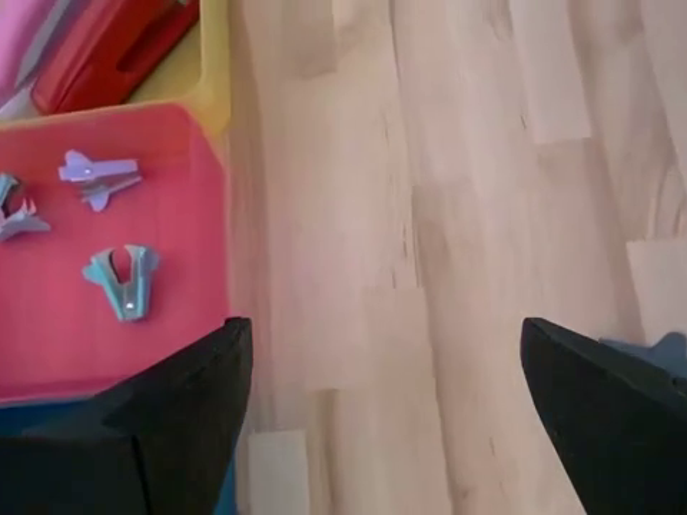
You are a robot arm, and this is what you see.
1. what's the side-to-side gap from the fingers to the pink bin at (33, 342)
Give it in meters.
0.258 m to the left
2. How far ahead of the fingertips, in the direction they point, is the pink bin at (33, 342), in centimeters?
21.8 cm
